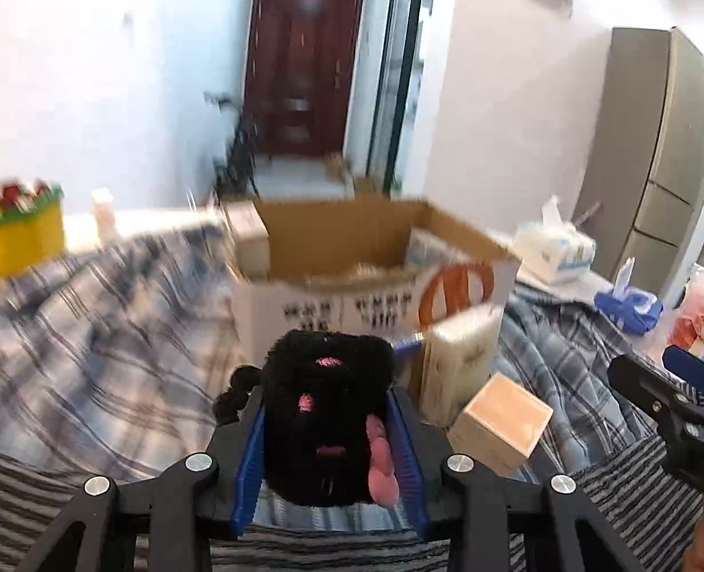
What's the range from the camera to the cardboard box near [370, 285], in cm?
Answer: 21.2 cm
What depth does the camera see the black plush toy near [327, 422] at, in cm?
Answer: 10.3 cm
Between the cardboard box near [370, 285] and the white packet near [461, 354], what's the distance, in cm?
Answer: 7.0 cm
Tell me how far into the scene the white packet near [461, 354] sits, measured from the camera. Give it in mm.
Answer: 206 mm
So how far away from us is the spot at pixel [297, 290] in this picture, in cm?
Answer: 19.3 cm
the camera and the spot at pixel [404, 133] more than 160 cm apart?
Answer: yes
